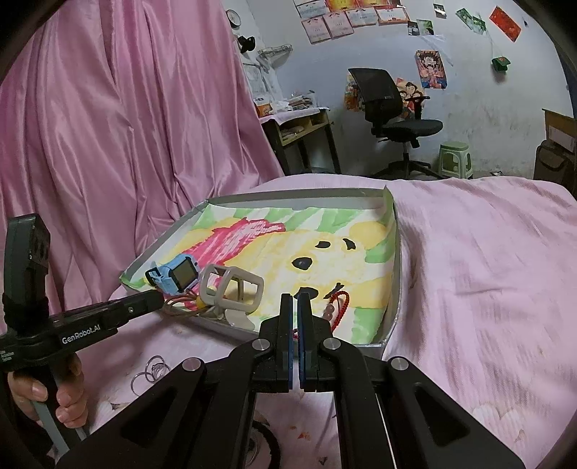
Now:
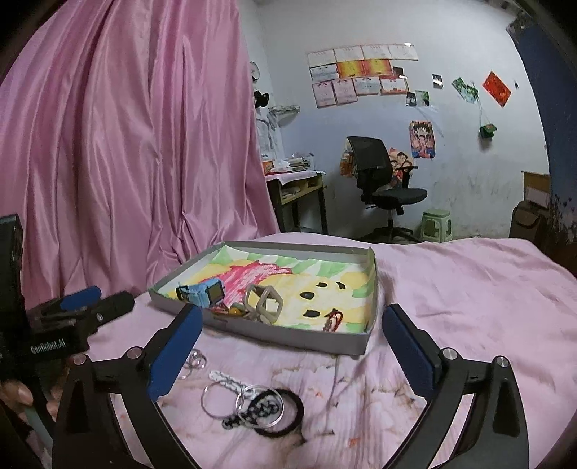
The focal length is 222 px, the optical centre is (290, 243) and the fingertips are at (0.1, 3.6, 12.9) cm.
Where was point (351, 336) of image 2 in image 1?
[359, 349]
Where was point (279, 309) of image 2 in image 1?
[259, 291]
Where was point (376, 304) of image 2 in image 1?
[399, 274]
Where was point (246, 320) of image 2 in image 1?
[206, 318]
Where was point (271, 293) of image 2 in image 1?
[236, 275]
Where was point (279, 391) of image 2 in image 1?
[255, 427]
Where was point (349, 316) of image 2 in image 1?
[360, 297]
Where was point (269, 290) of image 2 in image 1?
[232, 272]
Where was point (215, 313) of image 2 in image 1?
[174, 307]
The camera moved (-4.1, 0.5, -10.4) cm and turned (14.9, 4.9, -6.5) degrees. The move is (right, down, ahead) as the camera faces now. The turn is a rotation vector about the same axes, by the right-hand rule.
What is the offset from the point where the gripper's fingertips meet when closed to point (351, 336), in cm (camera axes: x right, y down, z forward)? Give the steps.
Match in image 1: (359, 349)
Lens distortion: significant, but it mostly cancels in the depth
Without the rotation = (359, 349) rotated by (-14.9, -4.9, 6.5) degrees = (331, 436)
Disparity in y = 436 - 336 = 100 px
Pixels from centre = 436 - 243 = 193 px
Depth = (focal length · move down - pixels from centre · move ahead) / disparity = (222 · 0.5 - 193 · (-10.4)) / 100 = (111 - (-2007.2)) / 100 = 2118.2 / 100 = 21.2 cm
Right of the camera ≈ 6.5 cm
Down from the camera ≈ 9.8 cm
From the fingertips = (right, down, depth) - fingertips = (6.5, 9.8, 21.2) - (0.1, 3.6, 12.9) = (6.4, 6.2, 8.3) cm
Would the fingertips close on that exact spot? no
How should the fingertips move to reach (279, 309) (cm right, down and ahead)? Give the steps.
Match in image 1: (259, 291)
Lens distortion: small
Without the rotation = (259, 291) rotated by (-14.9, -4.9, 6.5) degrees = (226, 352)
Disparity in x = 226 - 279 = -53 px
Pixels from centre = 226 - 290 = -64 px
Depth = (focal length · move right - pixels from centre · move ahead) / disparity = (222 · (-4.1) - (-64) · (-10.4)) / (-53) = (-910.2 - 665.6) / (-53) = -1575.8 / (-53) = 29.7 cm
Right of the camera ≈ -1.5 cm
Down from the camera ≈ 9.1 cm
From the fingertips = (right, down, depth) - fingertips = (-1.5, 9.1, 29.7) - (0.1, 3.6, 12.9) = (-1.6, 5.5, 16.8) cm
Would the fingertips close on that exact spot? no
